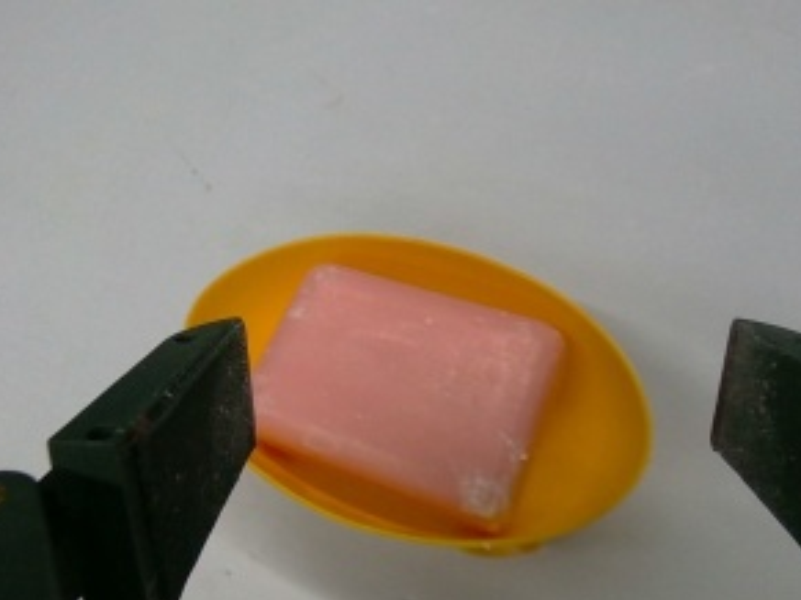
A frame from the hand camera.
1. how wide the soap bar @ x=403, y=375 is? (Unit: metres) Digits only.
0.05
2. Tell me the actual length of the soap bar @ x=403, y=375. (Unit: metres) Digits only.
0.07
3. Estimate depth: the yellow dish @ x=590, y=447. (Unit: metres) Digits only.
0.15
